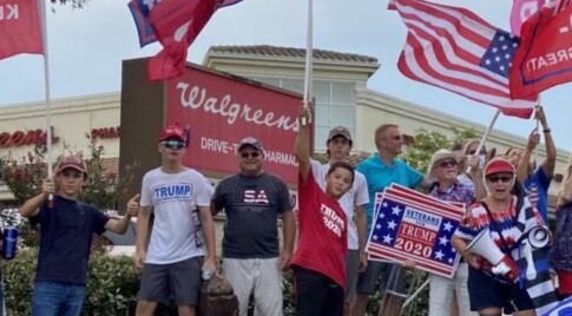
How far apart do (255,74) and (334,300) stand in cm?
2366

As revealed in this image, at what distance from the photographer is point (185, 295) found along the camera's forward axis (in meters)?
7.38

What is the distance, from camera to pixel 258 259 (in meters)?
7.54

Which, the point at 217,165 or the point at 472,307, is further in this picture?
the point at 217,165

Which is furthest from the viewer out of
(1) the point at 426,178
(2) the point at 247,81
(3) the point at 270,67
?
(3) the point at 270,67

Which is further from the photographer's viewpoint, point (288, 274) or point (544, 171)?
point (288, 274)

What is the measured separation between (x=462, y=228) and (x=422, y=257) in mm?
870

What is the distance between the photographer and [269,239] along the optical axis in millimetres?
7561

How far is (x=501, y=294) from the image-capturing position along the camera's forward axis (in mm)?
6576

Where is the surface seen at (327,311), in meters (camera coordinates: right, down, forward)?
(0.27, 1.01, 6.35)

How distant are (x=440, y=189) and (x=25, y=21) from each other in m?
3.59

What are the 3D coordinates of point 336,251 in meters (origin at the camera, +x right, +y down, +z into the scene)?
(0.34, 0.62, 6.40)

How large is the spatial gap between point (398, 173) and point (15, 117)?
92.0 ft

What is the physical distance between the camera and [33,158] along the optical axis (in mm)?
11003

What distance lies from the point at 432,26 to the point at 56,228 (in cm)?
399

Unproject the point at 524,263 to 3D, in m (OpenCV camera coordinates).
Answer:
(1.64, 0.72, 6.52)

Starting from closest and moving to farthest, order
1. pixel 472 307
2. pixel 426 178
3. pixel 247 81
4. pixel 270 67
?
pixel 472 307, pixel 426 178, pixel 247 81, pixel 270 67

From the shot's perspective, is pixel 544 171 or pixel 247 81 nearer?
pixel 544 171

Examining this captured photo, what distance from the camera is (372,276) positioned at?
8.23m

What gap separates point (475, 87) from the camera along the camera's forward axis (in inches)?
330

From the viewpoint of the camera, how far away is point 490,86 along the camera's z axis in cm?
837

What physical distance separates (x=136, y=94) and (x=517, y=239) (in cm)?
430

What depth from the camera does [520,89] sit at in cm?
777
